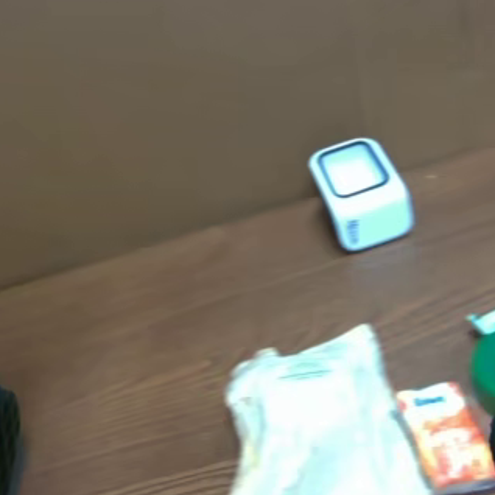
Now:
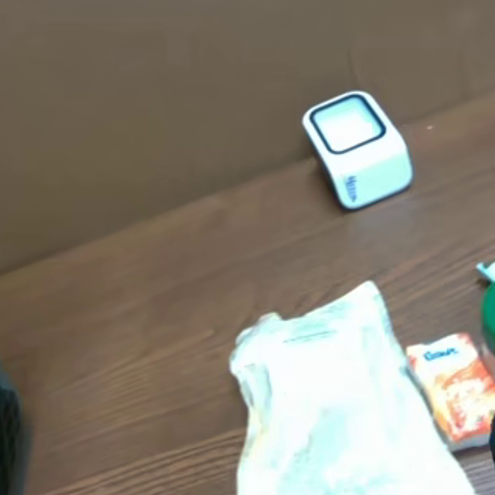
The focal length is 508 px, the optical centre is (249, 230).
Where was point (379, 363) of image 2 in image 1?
[370, 405]
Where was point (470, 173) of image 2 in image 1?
[468, 225]
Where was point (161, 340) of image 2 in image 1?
[159, 366]
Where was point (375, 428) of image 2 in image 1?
[363, 469]
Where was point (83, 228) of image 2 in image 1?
[89, 249]
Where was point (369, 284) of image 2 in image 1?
[365, 326]
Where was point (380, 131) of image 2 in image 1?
[384, 178]
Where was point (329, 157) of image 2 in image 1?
[333, 200]
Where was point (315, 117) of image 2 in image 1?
[322, 160]
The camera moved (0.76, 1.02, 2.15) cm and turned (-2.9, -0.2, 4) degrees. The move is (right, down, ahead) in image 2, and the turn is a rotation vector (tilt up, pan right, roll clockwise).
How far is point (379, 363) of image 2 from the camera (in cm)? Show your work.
Same point in image 1: (370, 405)
Lens distortion: small
Corrected for the turn = (370, 405) rotated by (2.9, 0.2, -4) degrees = (381, 368)
Shift in y = 368 - 363 = 5 px, too small to triangulate
Estimated depth: about 40.5 cm
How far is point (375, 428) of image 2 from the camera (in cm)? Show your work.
Same point in image 1: (363, 469)
Lens distortion: small
Corrected for the turn = (363, 469) rotated by (2.9, 0.2, -4) degrees = (378, 430)
Shift in x = 378 - 375 = 3 px, too small to triangulate
Estimated depth: about 35.8 cm
